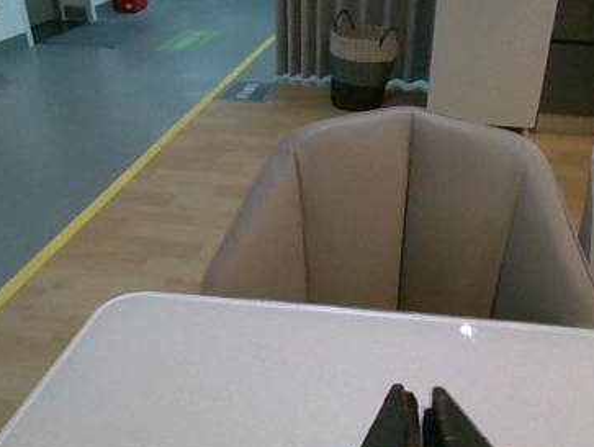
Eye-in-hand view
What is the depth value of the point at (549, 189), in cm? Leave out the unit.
77.4
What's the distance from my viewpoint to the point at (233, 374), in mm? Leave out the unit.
658
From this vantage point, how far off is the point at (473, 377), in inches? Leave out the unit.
25.3
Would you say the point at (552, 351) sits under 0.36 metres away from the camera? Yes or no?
no
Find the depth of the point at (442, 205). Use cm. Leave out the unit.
82.4
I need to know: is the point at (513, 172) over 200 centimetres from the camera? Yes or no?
no
